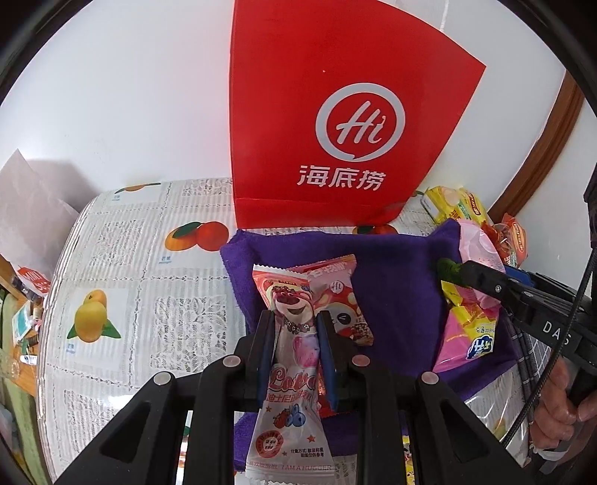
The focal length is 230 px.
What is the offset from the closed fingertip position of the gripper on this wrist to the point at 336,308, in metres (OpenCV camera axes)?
(0.033, 0.005, 0.047)

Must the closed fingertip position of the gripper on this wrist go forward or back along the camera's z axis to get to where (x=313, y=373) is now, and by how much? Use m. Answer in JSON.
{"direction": "back", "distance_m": 0.036}

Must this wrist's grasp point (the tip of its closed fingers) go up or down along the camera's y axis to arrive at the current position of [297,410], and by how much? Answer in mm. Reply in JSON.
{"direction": "down", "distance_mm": 29}

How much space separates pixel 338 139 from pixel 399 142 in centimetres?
6.3

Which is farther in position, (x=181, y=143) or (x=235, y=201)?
(x=181, y=143)

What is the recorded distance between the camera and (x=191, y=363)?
180 millimetres

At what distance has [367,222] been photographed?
1.000ft

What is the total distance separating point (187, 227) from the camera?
0.888ft

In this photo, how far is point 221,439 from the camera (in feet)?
0.136

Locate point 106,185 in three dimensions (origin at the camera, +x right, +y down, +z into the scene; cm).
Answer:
(-32.6, -12.6, 28.3)

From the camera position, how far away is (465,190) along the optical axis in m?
0.423

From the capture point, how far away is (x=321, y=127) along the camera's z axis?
0.171 meters

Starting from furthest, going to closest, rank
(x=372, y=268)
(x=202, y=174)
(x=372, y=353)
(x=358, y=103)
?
(x=202, y=174) → (x=372, y=268) → (x=372, y=353) → (x=358, y=103)

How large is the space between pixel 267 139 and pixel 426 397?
0.665ft

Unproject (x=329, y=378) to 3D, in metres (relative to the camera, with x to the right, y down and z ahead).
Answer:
(0.012, 0.042, 0.072)

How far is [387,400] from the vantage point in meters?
0.053

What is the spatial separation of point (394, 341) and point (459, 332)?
0.077 metres

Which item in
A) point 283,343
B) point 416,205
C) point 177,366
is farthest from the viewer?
point 416,205

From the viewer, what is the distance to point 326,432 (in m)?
0.151

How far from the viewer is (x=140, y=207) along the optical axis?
27.6 cm

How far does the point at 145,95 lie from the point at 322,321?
32.9 centimetres

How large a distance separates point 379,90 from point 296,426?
22.4 centimetres

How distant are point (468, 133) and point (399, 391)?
465mm

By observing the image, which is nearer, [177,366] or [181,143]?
[177,366]

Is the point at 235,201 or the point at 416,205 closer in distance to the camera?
the point at 235,201

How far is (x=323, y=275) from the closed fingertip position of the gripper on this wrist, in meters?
0.065

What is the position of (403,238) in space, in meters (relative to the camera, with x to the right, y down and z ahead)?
(0.136, -0.026, 0.264)
